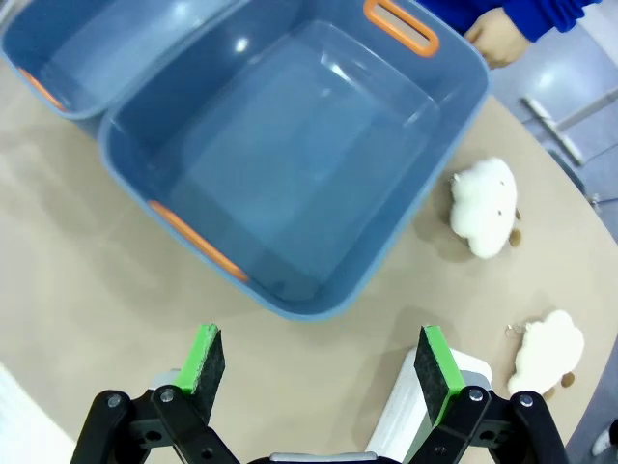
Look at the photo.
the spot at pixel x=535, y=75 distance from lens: 1.442 m
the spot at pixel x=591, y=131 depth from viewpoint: 1.469 m
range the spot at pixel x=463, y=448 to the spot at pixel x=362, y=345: 0.226 m
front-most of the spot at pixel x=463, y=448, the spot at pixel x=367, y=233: the spot at pixel x=463, y=448
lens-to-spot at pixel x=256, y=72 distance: 0.310 m
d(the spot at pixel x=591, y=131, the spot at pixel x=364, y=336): 2.079 m
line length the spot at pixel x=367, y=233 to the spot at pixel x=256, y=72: 0.187 m
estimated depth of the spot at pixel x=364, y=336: 0.296 m
